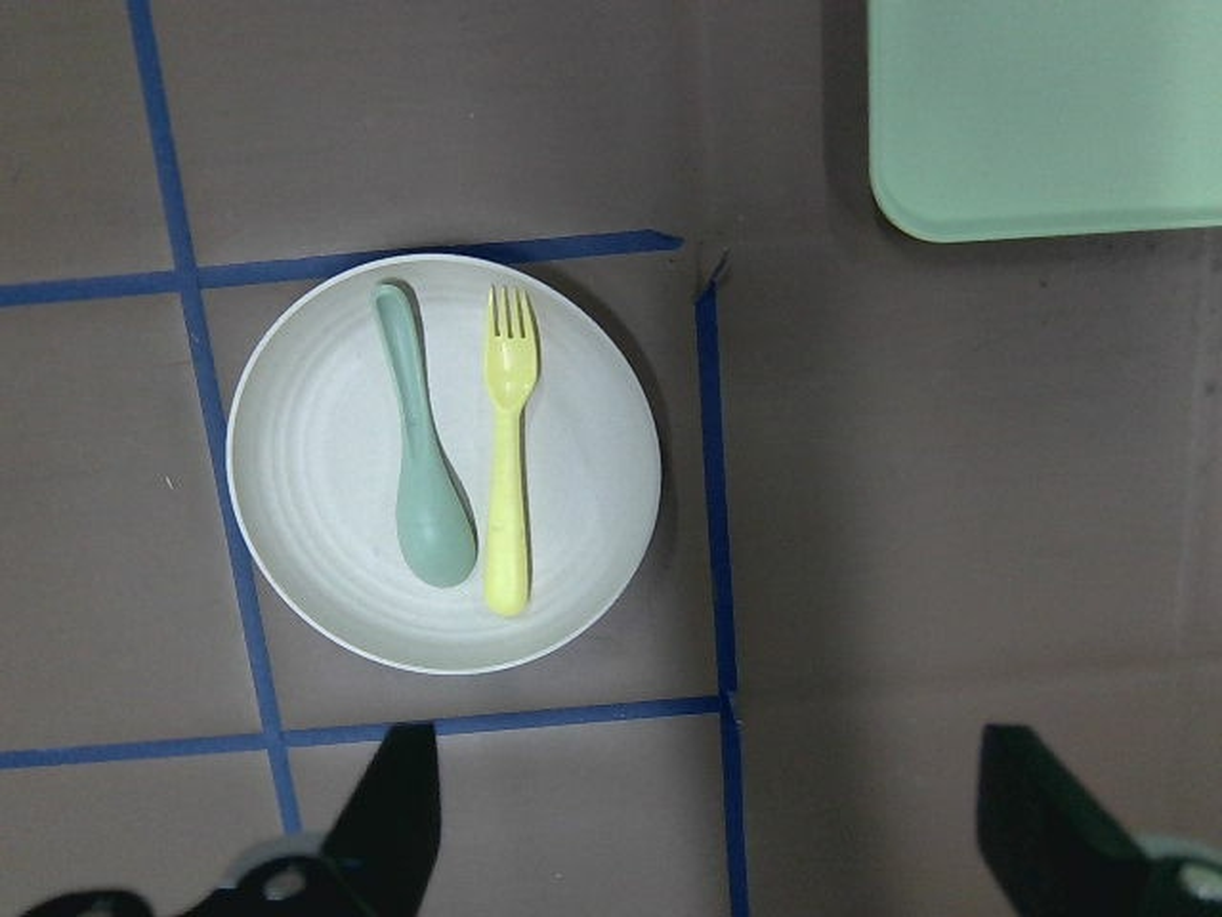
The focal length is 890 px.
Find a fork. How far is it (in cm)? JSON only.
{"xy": [510, 344], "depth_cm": 41.3}
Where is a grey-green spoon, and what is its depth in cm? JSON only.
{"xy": [430, 514], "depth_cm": 43.3}
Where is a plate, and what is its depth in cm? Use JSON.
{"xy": [312, 453], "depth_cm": 43.4}
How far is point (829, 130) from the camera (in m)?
0.40
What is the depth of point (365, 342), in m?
0.42
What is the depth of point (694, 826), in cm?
49.3
